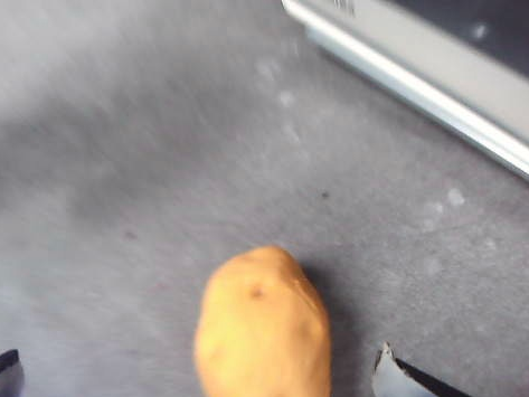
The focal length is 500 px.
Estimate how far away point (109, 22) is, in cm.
41.5
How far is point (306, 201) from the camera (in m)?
0.300
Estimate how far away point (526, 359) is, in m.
0.237
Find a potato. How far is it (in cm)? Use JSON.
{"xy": [264, 347], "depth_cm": 21.2}
